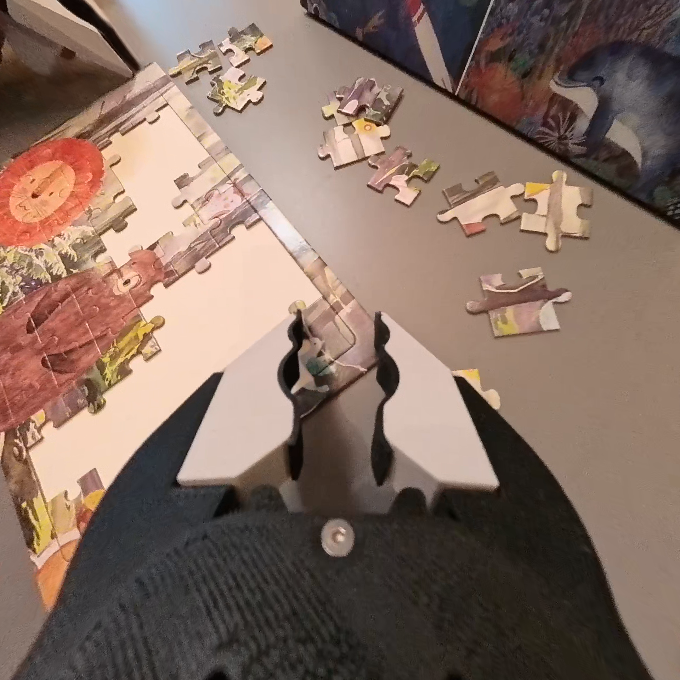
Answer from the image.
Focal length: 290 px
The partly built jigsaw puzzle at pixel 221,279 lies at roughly 7in from the camera.
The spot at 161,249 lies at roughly 7in from the camera.
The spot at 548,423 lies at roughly 5in from the camera.
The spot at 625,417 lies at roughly 5in from the camera.
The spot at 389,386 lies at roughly 4in from the camera.
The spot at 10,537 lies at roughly 6in from the camera.
